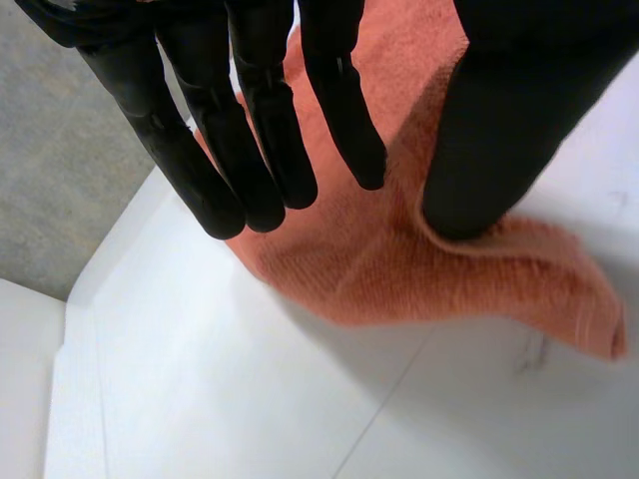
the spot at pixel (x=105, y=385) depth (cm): 29
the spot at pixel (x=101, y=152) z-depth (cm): 54
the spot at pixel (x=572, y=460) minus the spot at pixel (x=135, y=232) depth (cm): -37
